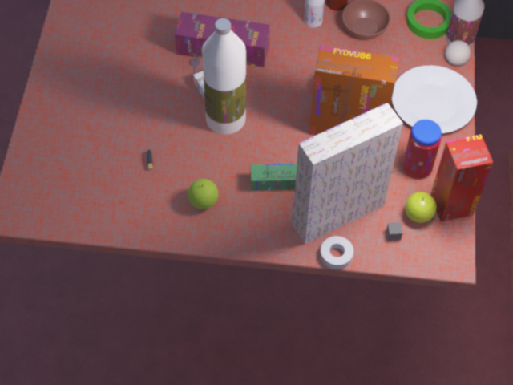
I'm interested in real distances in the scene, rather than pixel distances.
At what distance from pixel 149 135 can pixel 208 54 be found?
0.923ft

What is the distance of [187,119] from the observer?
7.348 ft

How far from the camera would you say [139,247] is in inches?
81.41

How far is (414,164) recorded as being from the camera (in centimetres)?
211.8

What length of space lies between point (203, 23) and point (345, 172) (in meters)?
0.591

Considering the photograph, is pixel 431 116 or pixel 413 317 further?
pixel 413 317

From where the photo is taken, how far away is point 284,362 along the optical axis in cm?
292.1

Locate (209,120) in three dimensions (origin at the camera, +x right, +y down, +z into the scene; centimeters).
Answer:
(-10.2, -15.7, 220.4)

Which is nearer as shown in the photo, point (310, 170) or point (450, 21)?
point (310, 170)

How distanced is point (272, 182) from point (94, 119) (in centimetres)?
43.3

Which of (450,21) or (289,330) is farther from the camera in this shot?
(289,330)

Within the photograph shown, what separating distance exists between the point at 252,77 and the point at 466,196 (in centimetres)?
57.5

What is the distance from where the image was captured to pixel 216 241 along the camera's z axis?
2076 millimetres

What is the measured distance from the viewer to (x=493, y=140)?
333.9 centimetres

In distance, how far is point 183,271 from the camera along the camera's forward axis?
3074mm

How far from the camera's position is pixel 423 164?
2110 mm

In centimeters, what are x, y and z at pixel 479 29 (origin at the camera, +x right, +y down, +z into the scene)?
(78.2, -57.1, 353.8)
